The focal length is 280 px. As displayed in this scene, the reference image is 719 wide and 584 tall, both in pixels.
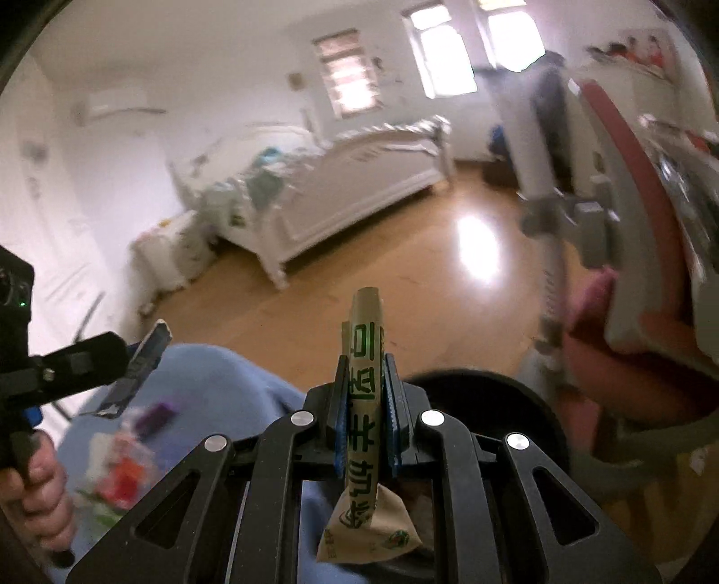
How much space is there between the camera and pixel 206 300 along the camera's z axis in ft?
6.144

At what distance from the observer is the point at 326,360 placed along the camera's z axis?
108.0 cm

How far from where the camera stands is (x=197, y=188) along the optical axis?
2.718m

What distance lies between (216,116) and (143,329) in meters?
2.639

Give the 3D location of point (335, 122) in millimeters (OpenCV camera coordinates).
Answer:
(-353, -2584, 3458)

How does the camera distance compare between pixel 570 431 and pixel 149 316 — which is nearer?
pixel 570 431

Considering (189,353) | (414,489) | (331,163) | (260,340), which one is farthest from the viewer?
(331,163)

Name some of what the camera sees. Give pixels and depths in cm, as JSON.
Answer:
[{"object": "dark round bin", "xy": [508, 400], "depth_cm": 30.7}, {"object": "blue table", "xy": [215, 382], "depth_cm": 28.4}, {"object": "flattened brown paper packet", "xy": [366, 404], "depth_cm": 9.6}]

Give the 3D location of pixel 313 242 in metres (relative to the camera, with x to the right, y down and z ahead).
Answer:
(-0.290, -0.368, 1.726)

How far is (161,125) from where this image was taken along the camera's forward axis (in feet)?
7.089

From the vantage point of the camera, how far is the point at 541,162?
380mm

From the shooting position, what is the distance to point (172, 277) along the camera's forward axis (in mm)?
2234

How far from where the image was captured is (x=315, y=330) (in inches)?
49.23

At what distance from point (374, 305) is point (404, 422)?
0.157 feet

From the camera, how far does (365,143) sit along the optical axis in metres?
1.698

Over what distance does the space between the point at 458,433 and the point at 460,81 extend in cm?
370.6

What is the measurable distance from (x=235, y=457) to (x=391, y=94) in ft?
13.834

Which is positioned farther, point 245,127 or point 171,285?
point 245,127
